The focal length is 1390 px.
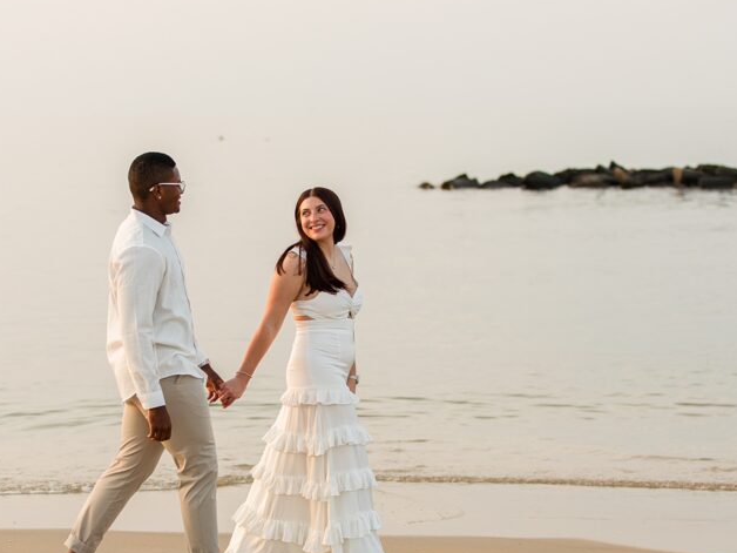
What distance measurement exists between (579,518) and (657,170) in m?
50.2

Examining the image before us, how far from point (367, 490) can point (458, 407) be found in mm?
6554

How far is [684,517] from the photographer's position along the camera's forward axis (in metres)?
8.71

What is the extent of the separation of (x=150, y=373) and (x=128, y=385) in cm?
20

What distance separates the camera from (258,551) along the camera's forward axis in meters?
6.45

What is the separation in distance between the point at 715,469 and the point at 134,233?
19.8ft

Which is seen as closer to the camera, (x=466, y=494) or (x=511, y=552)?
(x=511, y=552)

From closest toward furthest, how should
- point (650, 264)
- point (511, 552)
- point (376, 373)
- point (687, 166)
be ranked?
1. point (511, 552)
2. point (376, 373)
3. point (650, 264)
4. point (687, 166)

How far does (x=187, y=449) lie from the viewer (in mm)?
5914

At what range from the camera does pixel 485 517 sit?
8561 millimetres

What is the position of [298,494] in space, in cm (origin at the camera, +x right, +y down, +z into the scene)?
(-33, 102, 645)

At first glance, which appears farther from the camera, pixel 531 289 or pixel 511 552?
pixel 531 289

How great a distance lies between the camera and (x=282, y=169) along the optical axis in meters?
57.2

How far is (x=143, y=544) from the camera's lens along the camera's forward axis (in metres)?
7.58

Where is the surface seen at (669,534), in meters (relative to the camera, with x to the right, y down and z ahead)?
(1.76, 1.51, 8.19)

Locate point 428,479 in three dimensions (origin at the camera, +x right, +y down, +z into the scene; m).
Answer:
(0.43, 1.43, 9.80)

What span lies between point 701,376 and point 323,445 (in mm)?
9683

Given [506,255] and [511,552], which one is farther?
[506,255]

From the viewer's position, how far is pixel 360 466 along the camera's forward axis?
6463 millimetres

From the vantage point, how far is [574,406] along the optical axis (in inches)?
525

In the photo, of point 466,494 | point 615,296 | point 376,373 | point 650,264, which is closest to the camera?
point 466,494

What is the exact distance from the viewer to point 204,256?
29.3 meters

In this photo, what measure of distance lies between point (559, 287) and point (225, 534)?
18391mm
